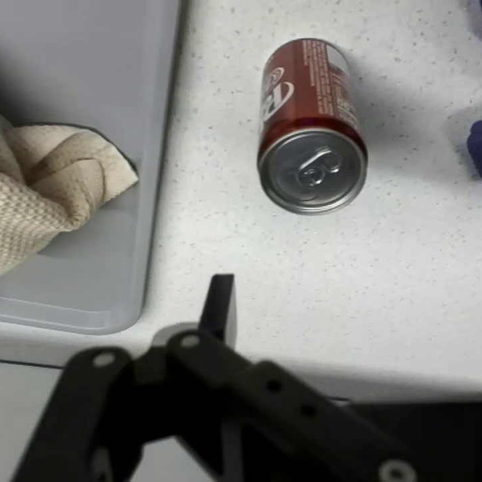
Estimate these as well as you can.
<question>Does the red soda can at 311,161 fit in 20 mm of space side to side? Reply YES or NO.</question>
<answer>NO</answer>
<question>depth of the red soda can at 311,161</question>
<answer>about 237 mm</answer>
